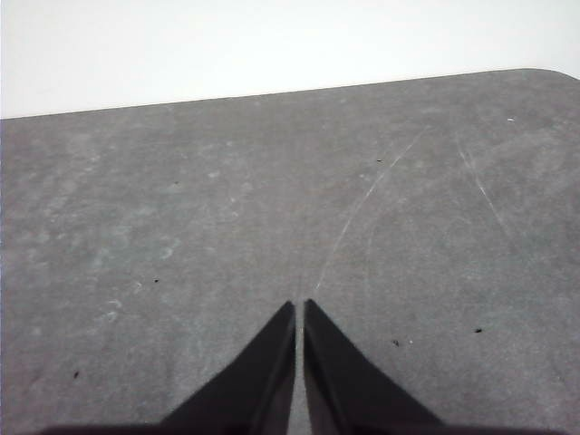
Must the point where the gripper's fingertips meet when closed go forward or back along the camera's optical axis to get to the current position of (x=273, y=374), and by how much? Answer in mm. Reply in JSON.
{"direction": "back", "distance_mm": 41}

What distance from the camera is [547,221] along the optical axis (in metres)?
0.350

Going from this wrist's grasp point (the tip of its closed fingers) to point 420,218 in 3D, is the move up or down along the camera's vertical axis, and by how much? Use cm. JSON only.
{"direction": "up", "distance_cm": 2.7}

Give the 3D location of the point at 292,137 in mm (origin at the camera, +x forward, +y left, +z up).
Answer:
(534, 7, 104)

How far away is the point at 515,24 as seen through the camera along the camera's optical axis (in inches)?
26.26

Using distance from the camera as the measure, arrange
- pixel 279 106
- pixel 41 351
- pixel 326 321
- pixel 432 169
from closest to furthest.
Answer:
pixel 326 321, pixel 41 351, pixel 432 169, pixel 279 106

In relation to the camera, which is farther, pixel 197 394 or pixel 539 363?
pixel 539 363

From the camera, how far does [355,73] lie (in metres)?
0.686

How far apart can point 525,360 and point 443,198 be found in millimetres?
181

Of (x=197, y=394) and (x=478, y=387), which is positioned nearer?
(x=197, y=394)

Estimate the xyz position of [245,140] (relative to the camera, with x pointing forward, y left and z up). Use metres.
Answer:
(0.534, 0.068, 0.099)

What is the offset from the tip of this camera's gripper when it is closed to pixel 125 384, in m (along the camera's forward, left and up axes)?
(0.111, 0.099, -0.067)

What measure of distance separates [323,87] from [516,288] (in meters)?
0.501

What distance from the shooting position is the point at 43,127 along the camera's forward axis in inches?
24.12

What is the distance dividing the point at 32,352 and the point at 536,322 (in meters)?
0.320

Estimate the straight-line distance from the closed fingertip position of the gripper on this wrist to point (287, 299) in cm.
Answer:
17.0

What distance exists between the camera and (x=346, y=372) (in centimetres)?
8.1

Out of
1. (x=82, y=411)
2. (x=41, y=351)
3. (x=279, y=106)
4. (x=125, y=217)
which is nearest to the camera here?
(x=82, y=411)

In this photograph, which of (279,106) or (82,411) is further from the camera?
(279,106)

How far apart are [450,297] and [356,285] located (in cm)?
6.5

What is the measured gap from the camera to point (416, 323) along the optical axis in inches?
10.50

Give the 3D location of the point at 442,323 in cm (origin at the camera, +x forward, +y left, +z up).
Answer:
(26.6, -9.4, -6.9)

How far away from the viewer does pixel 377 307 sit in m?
0.279

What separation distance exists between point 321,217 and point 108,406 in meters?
0.221

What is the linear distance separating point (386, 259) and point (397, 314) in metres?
0.057

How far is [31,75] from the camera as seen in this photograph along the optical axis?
2.060ft

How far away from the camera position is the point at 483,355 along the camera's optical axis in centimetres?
24.3
